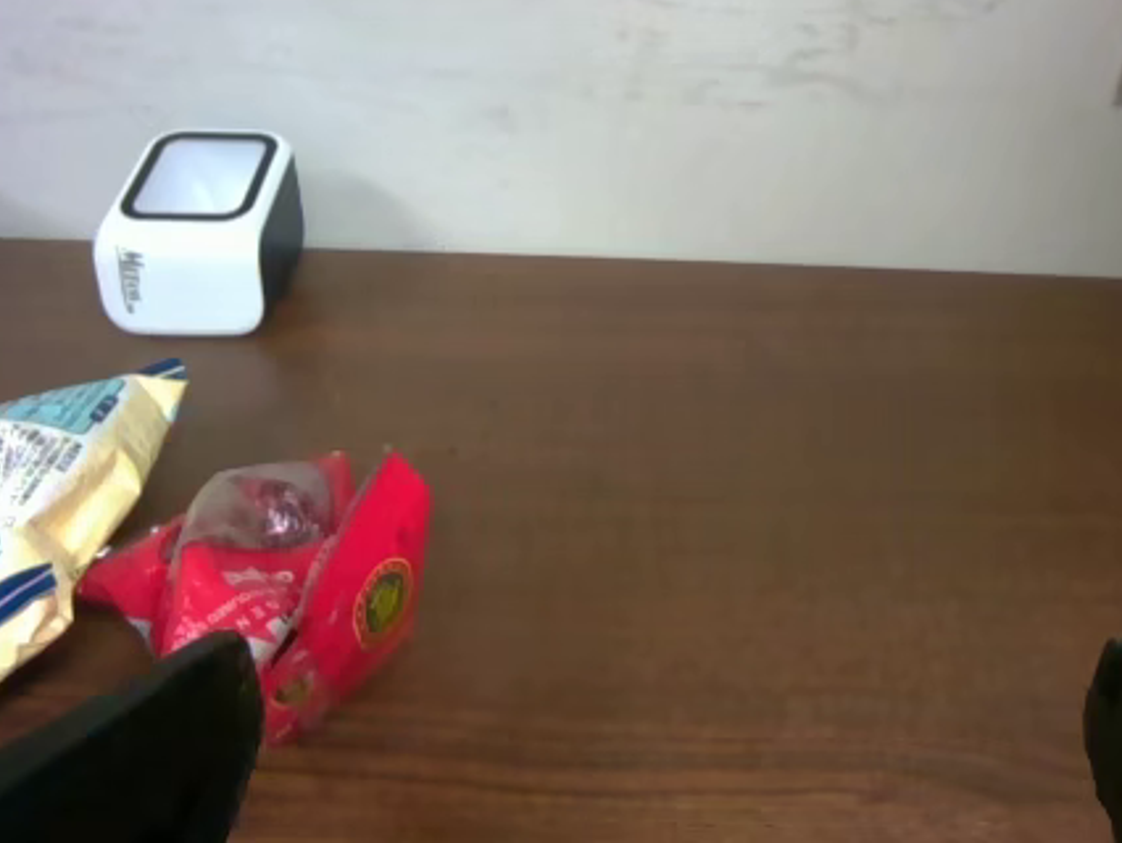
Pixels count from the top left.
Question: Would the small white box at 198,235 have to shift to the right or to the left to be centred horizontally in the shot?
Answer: right

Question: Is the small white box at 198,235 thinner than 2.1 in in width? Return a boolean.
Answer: false

